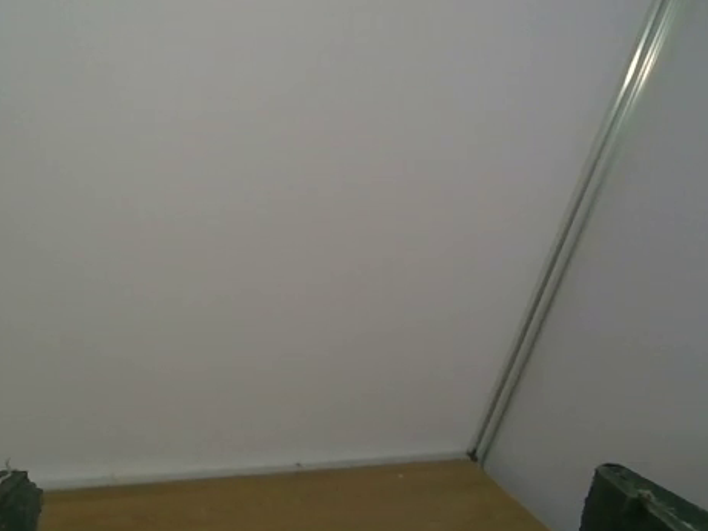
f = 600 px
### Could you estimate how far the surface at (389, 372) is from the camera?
91.5 centimeters

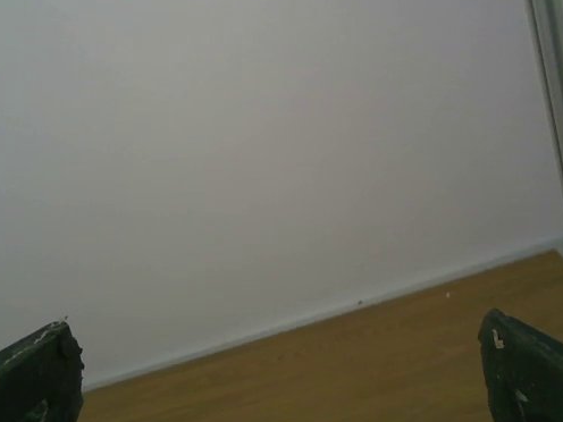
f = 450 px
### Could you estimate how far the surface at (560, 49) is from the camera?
55.7 centimeters

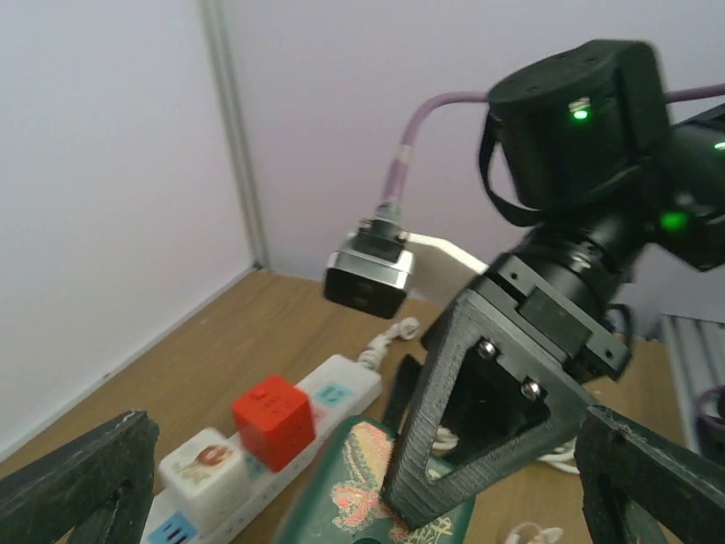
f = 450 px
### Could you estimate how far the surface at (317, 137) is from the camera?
75.6 centimeters

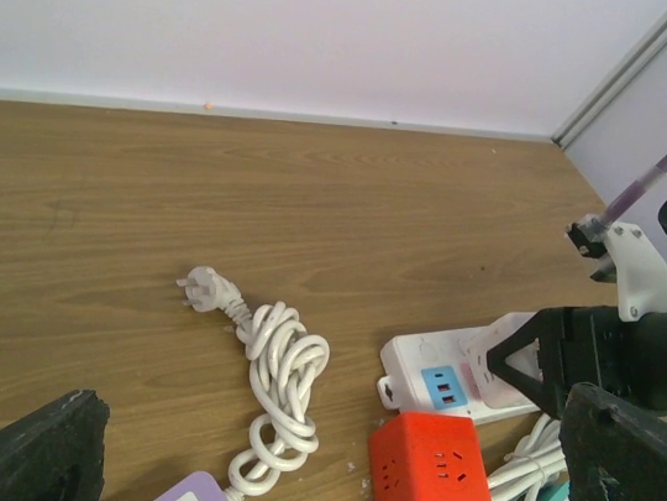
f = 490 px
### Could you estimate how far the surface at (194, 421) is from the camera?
33.1 centimeters

